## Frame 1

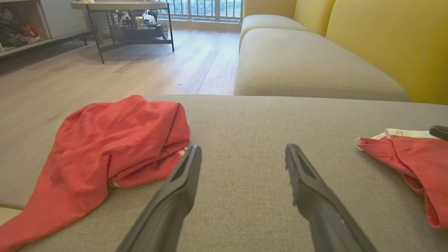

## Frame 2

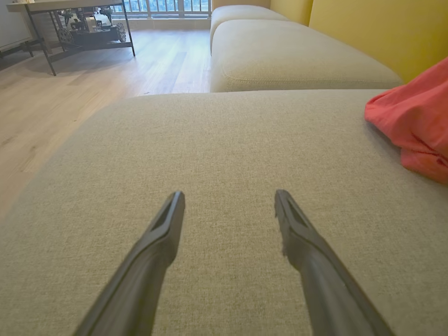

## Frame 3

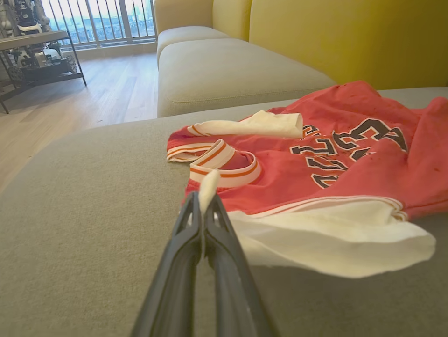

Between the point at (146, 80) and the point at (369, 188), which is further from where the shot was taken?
point at (146, 80)
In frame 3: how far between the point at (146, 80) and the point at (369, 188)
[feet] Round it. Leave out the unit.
7
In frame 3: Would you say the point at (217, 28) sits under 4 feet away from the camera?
no
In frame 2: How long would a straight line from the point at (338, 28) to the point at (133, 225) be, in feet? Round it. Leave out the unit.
4
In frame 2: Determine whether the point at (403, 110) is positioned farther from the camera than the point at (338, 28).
no
